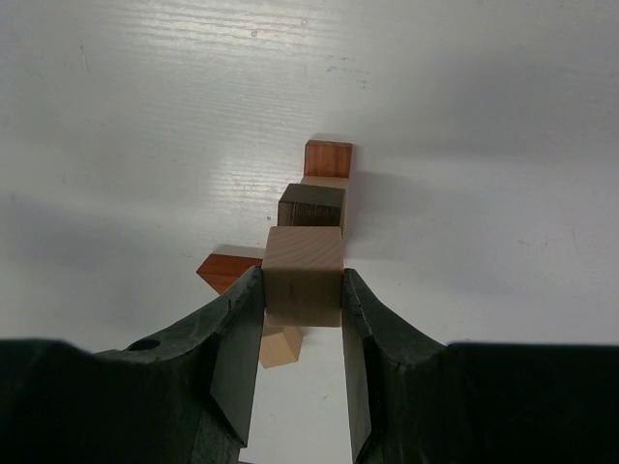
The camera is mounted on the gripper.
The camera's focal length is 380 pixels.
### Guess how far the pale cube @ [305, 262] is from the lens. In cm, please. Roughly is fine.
It's 14cm away.

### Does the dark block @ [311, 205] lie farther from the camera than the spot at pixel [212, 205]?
no

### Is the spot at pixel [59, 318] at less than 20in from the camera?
yes

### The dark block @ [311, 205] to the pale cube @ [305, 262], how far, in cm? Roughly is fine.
Around 4cm.

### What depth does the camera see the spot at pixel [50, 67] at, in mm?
I'd estimate 252mm.

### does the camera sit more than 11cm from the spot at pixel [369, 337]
no

